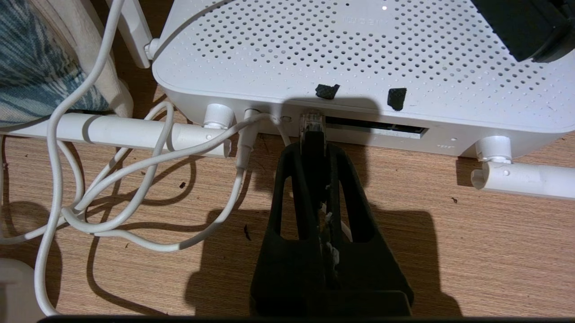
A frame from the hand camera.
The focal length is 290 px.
The depth of the white router at pixel <359, 54> is 139 mm.
The vector from the spot at pixel <19, 143> to the white router at pixel <359, 54> has a length of 196 mm.
Straight-line distance, the spot at pixel <68, 303> to the spot at pixel <183, 33>: 143 mm.
